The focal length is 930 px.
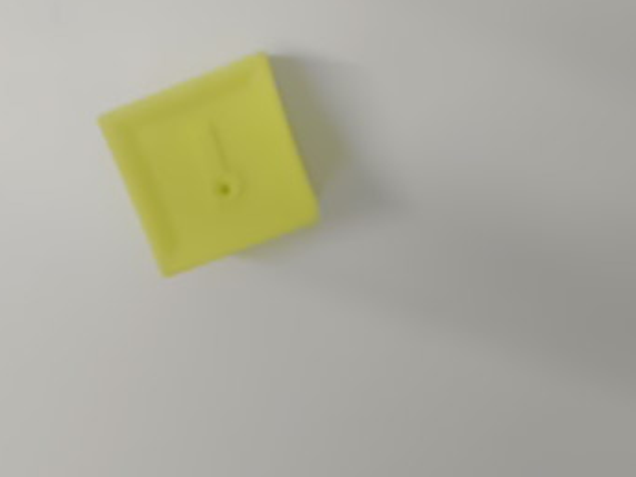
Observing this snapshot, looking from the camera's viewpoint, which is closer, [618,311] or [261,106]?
[261,106]

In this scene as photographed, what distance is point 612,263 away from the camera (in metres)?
0.352

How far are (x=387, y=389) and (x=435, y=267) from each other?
1.97 inches

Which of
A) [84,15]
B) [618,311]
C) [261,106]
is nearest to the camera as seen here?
[261,106]

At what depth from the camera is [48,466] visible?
356 mm

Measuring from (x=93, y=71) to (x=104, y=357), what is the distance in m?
0.106

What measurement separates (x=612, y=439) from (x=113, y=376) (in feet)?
0.632

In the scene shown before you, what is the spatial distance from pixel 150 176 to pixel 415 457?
0.503 feet

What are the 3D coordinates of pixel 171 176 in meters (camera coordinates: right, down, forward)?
(-0.046, -0.019, 0.294)

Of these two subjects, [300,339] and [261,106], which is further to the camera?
[300,339]

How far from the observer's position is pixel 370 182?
345mm

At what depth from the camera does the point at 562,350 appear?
0.356 m

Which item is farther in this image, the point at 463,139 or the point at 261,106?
the point at 463,139

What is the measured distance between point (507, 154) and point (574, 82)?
0.033 metres

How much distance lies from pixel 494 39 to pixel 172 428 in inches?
7.27

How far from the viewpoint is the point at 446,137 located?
1.127ft

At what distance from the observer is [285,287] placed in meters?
0.349

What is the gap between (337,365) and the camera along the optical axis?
35.4 centimetres

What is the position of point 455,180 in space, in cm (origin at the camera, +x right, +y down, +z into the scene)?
(5.0, -2.1, 34.6)

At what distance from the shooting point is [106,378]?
13.83 inches

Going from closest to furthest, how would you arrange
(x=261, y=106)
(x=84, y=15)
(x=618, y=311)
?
(x=261, y=106) < (x=84, y=15) < (x=618, y=311)

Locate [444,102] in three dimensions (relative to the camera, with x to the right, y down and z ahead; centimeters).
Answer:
(4.5, -4.8, 34.2)

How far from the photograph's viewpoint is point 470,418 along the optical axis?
35.9 centimetres
